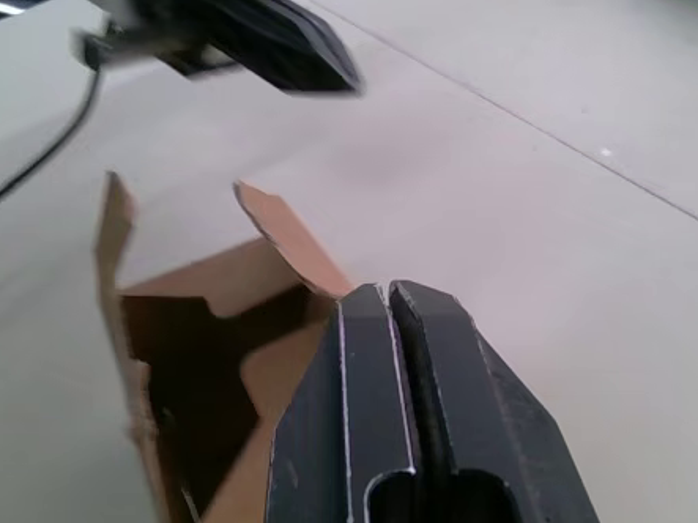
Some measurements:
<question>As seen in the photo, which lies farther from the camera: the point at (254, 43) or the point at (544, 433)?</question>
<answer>the point at (254, 43)</answer>
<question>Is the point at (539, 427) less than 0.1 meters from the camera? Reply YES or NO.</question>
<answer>YES</answer>
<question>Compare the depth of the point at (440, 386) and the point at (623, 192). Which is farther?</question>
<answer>the point at (623, 192)</answer>
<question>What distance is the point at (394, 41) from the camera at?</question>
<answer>approximately 0.460 meters</answer>
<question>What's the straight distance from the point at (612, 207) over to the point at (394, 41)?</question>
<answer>approximately 0.223 meters</answer>
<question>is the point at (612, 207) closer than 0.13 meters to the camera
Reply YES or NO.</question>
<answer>NO</answer>
